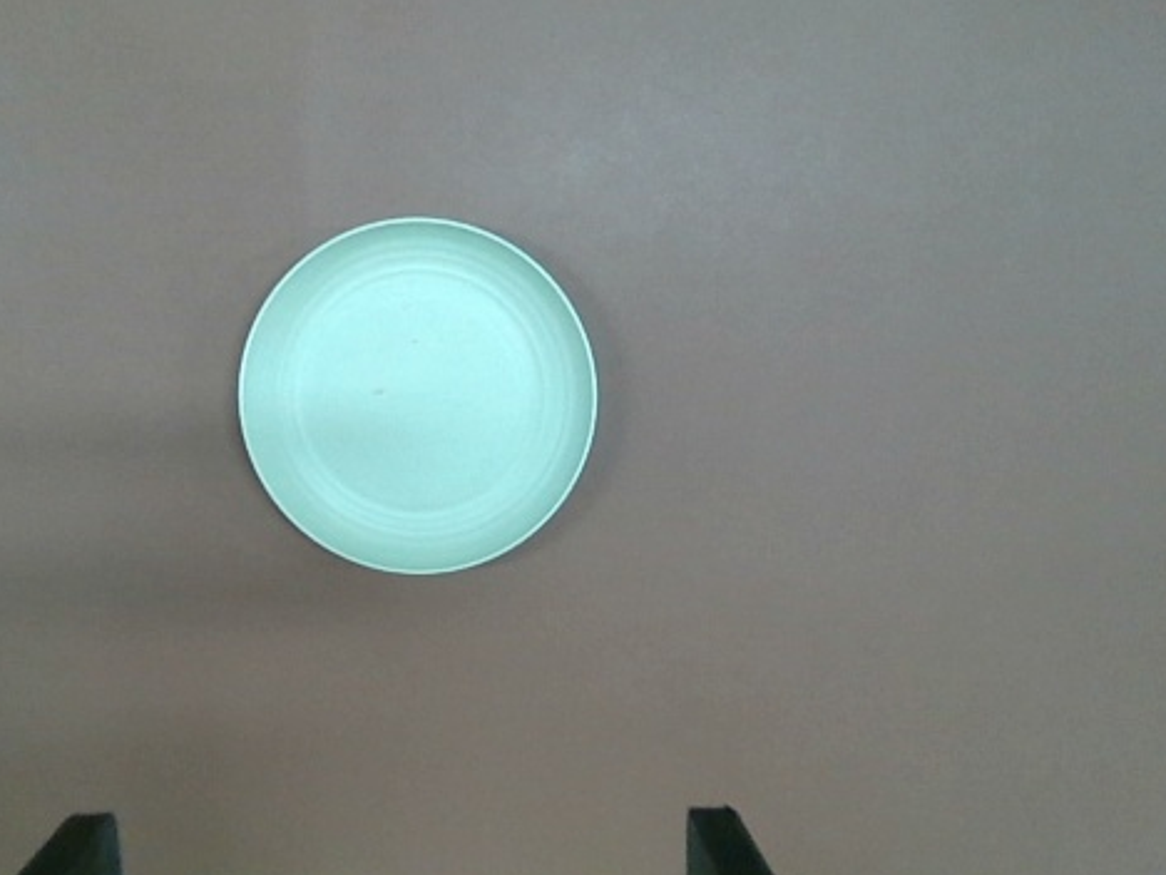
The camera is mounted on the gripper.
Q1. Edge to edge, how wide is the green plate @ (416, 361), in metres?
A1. 0.224 metres

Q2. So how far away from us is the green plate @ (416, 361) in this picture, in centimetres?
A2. 61.6 centimetres

